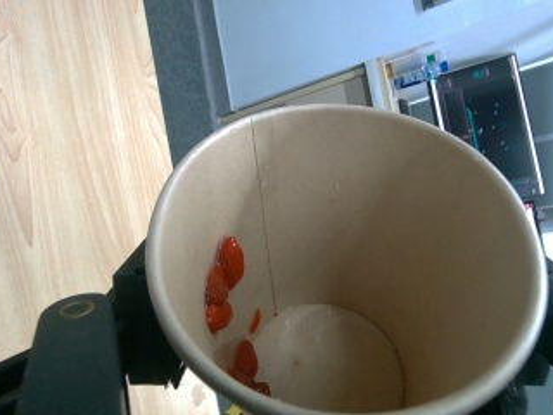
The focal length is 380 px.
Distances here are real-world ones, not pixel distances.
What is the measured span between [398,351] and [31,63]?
0.389 m

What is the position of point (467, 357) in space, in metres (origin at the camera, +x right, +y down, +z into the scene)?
(0.040, 0.031, 0.076)

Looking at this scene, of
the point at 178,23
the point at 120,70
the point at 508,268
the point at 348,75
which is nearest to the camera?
the point at 508,268

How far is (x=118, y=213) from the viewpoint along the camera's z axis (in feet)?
1.315

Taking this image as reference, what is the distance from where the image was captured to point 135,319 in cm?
7.6

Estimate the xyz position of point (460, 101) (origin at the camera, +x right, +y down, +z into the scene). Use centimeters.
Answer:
(79.8, -46.0, 158.9)

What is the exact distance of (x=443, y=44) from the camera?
128.7cm

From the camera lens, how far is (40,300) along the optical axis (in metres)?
0.318

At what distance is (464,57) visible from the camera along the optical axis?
1451mm

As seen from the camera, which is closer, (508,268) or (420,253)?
(508,268)

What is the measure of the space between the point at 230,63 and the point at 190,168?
166.4 cm

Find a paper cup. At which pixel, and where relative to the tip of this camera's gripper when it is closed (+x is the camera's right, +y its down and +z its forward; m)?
[349,260], offset (0.013, 0.012, 0.022)

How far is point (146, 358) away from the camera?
0.078 m

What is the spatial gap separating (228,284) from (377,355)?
0.061 metres

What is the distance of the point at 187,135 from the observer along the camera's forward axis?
4.794 ft

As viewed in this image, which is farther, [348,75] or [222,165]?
[348,75]

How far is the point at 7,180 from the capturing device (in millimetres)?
312

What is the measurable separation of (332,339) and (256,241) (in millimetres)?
49
